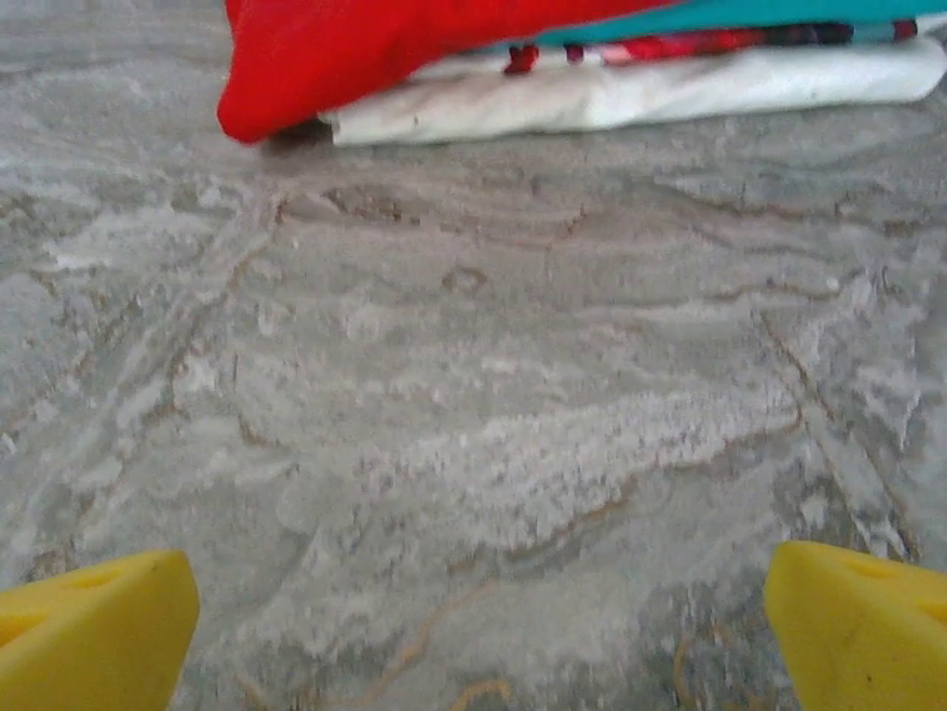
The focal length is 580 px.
Operator: Estimate the straight-line distance from the gripper tips to the whitish t-shirt seen at (637, 92).
Robot: 21.0 centimeters
